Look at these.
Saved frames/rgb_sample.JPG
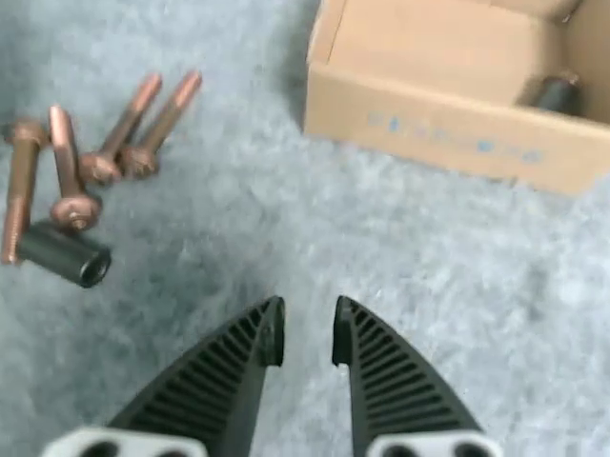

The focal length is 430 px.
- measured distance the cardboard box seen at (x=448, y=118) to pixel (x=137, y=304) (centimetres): 16.3
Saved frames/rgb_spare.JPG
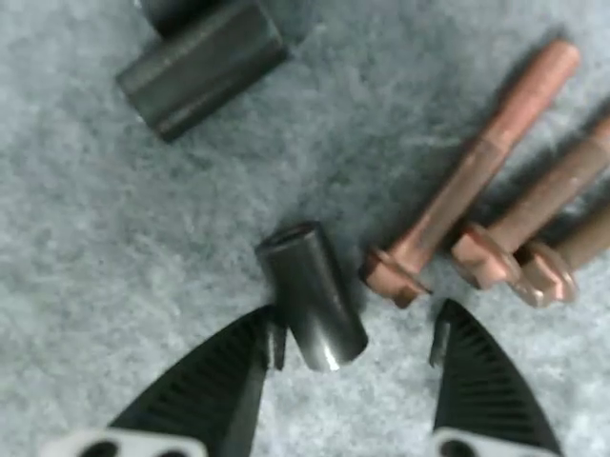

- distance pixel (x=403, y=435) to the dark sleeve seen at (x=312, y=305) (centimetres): 5.2
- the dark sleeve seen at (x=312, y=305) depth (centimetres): 10.4
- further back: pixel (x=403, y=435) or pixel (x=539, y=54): pixel (x=403, y=435)
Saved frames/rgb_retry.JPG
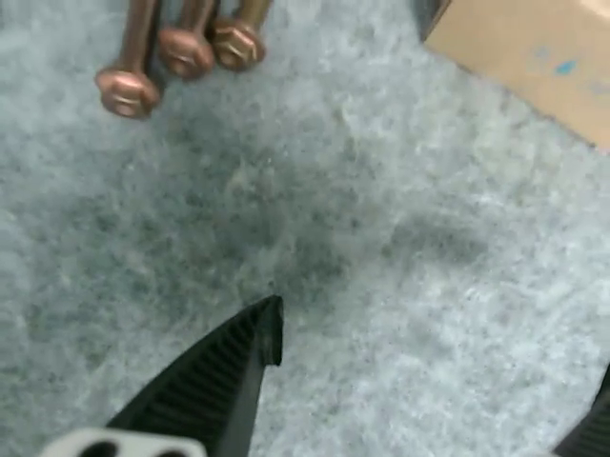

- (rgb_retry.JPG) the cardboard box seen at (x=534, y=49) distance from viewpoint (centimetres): 14.4
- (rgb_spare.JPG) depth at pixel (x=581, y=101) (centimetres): 10.6
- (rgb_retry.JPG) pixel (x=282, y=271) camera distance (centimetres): 14.9
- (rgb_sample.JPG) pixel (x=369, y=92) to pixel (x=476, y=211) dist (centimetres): 8.5
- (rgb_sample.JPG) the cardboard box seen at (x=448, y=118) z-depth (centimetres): 19.9
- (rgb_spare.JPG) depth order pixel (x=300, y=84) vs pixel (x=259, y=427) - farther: pixel (x=259, y=427)
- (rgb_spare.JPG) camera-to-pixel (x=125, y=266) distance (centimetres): 10.7
